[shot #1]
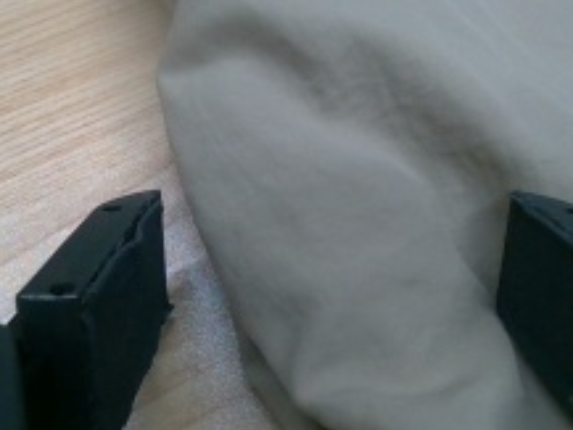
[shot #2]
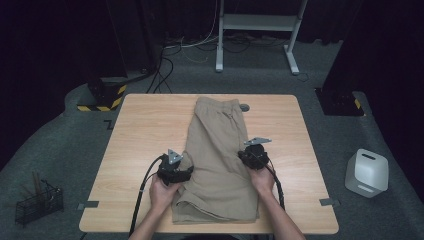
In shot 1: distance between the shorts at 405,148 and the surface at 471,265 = 2.6 centimeters.
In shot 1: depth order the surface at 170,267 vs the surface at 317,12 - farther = The surface at 317,12.
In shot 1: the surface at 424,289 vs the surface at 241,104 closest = The surface at 424,289.
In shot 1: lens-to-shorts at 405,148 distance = 11.3 centimeters.
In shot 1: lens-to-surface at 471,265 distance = 10.1 centimeters.
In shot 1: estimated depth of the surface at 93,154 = 12.4 centimeters.
